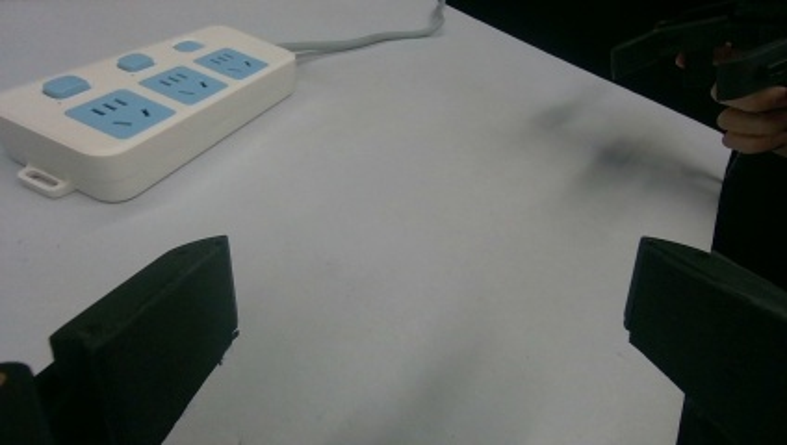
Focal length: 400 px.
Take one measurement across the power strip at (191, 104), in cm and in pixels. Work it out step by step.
Physical size ≈ 16.3 cm
Edges: (18, 160), (293, 72)
Size in the image = √((293 − 18)² + (160 − 72)²) = 289 px
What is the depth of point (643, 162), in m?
0.376
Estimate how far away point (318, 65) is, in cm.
35.2
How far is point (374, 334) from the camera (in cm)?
17.6
